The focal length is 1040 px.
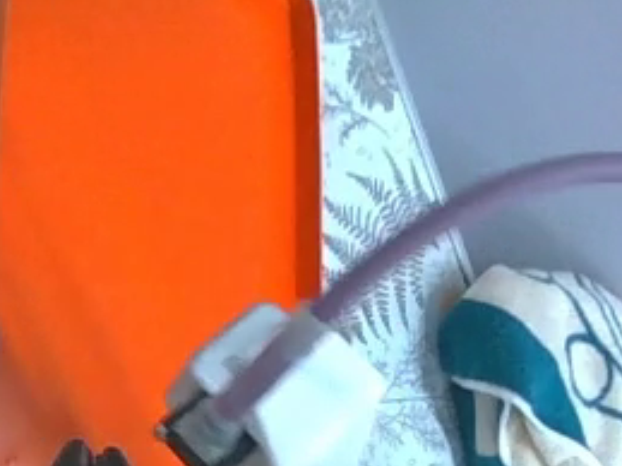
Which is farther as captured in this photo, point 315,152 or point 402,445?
point 402,445

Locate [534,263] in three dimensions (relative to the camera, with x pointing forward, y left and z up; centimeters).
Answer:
(75.4, -14.9, -2.3)

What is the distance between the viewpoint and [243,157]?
1.808 ft

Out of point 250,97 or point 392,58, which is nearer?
point 250,97

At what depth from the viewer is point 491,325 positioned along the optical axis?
2.122 ft

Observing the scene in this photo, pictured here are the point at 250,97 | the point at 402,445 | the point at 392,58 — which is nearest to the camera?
the point at 250,97

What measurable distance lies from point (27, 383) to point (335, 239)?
234 millimetres

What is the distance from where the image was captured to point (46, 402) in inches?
16.56

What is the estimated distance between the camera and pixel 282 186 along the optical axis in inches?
22.48

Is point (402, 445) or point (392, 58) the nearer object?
point (402, 445)

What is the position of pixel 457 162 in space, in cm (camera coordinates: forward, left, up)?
(74.1, -9.5, 4.6)

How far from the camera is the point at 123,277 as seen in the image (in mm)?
469

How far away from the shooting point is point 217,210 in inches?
20.73

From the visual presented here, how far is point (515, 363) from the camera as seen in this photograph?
0.631m

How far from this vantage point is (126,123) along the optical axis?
48.8cm

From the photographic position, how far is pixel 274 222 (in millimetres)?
561

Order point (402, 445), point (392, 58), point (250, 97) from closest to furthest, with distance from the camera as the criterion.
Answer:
point (250, 97) < point (402, 445) < point (392, 58)

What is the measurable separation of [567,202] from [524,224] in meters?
0.034

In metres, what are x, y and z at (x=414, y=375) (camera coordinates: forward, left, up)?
(0.639, -0.060, -0.087)

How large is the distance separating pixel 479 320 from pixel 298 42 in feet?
0.654

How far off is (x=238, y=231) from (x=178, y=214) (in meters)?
0.043

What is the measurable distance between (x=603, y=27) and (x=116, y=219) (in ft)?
1.150

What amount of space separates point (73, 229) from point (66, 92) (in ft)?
0.207
